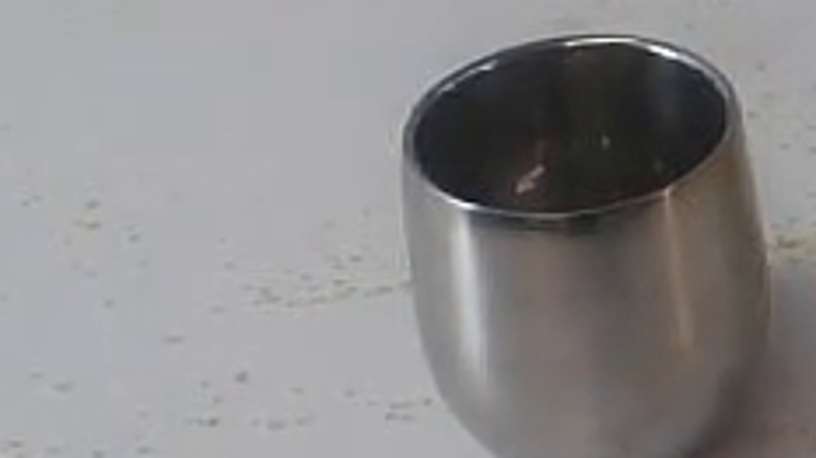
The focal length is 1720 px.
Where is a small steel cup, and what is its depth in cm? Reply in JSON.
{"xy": [586, 249], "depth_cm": 30.8}
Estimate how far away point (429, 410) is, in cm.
38.1
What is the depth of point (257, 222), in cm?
45.2
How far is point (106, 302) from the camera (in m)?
0.43
